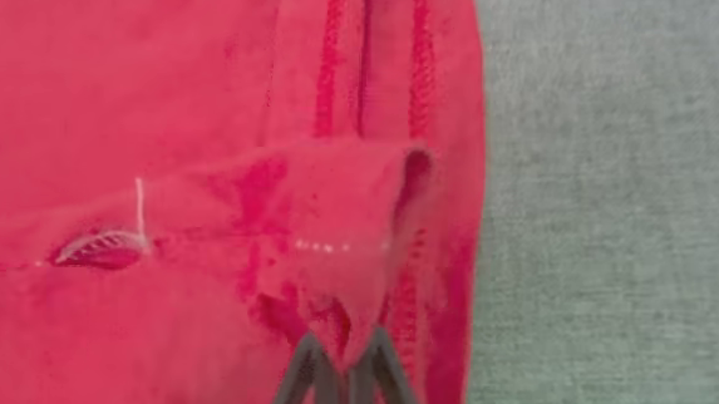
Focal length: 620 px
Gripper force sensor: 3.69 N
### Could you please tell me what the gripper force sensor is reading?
The gripper force sensor is reading 3.69 N.

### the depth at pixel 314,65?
About 5.5 inches.

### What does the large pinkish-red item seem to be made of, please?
Woven fabric

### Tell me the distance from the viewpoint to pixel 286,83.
About 5.5 inches.

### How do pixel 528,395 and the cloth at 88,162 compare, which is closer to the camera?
Pixel 528,395.

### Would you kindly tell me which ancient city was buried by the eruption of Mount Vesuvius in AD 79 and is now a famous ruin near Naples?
Pompeii

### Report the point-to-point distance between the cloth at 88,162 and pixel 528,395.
About 4.4 inches.

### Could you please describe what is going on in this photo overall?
A pinkish-red garment with visible seams and some pale stitching fills most of the view, lying beside a grey-green woven-looking surface. At the bottom edge, the tips of a dark gripper are at a gathered fold of the garment.

